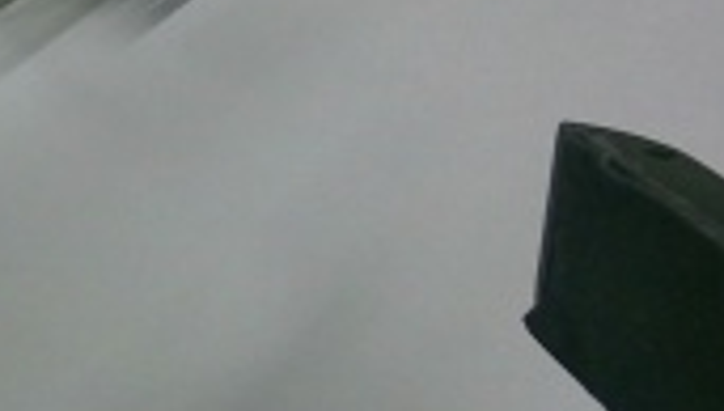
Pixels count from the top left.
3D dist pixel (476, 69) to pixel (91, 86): 8.3 cm
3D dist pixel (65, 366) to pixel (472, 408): 7.0 cm
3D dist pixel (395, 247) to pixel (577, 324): 8.1 cm
